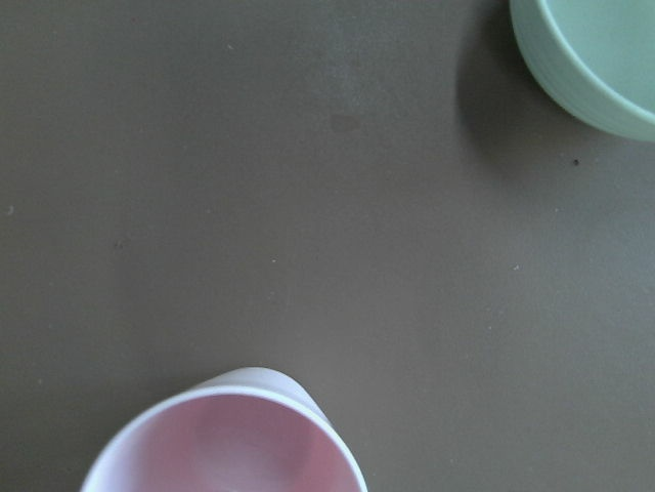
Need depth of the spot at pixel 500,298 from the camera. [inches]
8.5 in.
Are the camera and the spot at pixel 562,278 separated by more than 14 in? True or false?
False.
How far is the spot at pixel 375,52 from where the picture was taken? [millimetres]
221 mm.
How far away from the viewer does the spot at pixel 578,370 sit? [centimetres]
21.5 cm.
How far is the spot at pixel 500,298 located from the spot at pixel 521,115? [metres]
0.087 m.
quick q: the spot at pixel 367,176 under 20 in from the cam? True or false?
True.
